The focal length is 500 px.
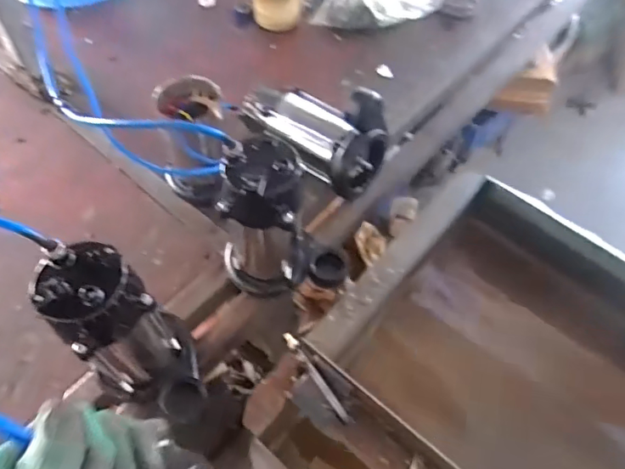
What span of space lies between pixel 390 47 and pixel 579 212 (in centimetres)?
140.3

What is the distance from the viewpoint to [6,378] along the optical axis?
2.126 feet

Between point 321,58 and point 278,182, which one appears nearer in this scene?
point 278,182

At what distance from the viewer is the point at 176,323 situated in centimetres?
63.5

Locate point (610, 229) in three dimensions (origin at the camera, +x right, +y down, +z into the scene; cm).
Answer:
(116.2, -1.8, 195.8)

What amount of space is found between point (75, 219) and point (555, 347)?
0.756m

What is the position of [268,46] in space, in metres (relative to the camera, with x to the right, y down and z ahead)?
(-0.088, -0.379, 1.011)

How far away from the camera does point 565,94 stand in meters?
2.136

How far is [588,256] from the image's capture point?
810 mm

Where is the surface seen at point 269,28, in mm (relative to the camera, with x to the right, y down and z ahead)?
(-87, -418, 1018)

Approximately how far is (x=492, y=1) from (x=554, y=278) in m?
0.613

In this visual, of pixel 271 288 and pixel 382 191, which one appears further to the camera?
pixel 382 191

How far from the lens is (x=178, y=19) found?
1033mm

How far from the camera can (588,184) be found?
6.482ft

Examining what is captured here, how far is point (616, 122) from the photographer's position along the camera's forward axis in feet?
6.220

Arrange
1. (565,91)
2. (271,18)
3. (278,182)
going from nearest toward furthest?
(278,182) → (271,18) → (565,91)

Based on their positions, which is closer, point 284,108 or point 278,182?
point 278,182

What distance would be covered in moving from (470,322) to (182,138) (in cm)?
52.8

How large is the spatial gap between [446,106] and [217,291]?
0.532 metres

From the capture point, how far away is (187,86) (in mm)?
706

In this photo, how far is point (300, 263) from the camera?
690 mm

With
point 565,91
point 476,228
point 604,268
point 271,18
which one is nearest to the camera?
point 604,268

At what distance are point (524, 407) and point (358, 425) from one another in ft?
0.913
